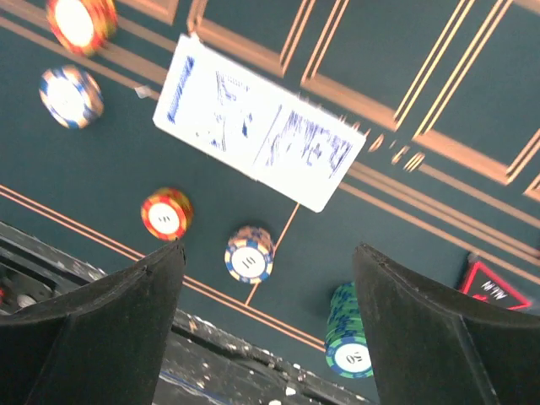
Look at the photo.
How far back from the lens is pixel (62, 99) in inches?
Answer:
10.0 inches
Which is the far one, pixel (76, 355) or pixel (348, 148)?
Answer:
pixel (348, 148)
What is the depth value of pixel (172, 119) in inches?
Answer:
9.8 inches
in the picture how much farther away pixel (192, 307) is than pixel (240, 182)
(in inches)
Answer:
2.3 inches
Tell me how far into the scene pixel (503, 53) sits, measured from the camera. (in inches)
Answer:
8.4 inches
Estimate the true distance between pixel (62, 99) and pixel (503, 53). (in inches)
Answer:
12.5 inches
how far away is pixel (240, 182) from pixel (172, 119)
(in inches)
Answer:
2.9 inches
